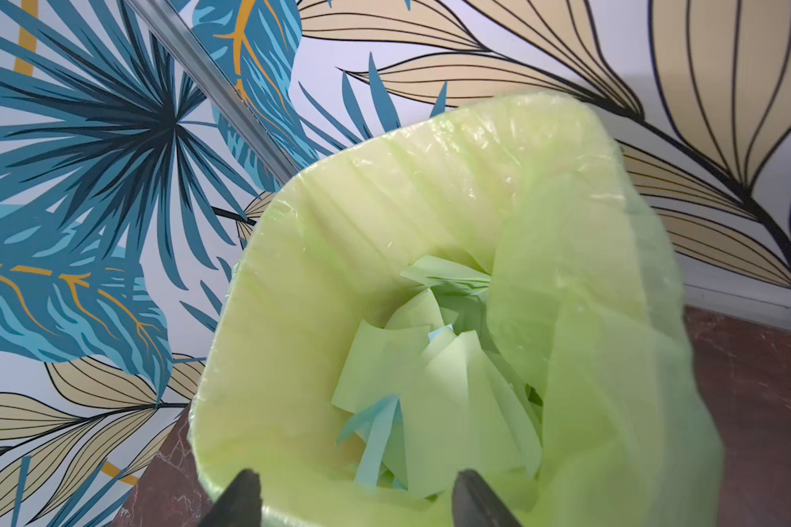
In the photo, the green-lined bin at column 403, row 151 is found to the right of the gripper.
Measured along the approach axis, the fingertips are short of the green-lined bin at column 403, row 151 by 17.7cm.
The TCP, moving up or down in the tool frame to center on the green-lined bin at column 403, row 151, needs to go 6.4cm up.
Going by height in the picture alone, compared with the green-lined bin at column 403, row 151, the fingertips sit lower.
